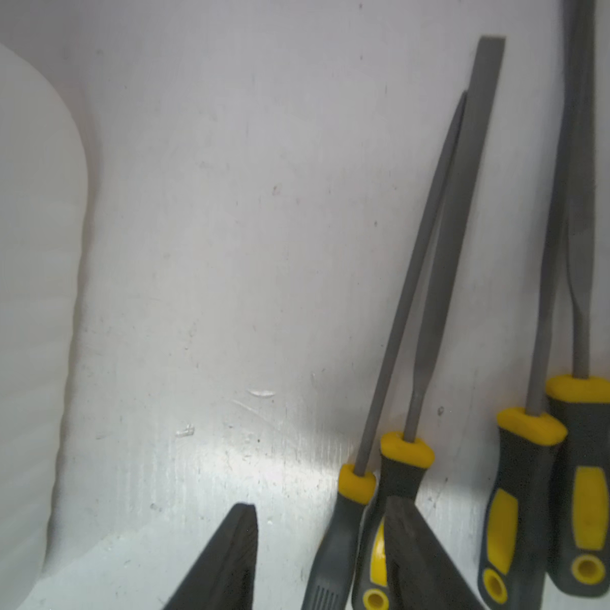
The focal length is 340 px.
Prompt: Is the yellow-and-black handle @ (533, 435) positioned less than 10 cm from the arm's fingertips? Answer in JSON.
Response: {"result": true}

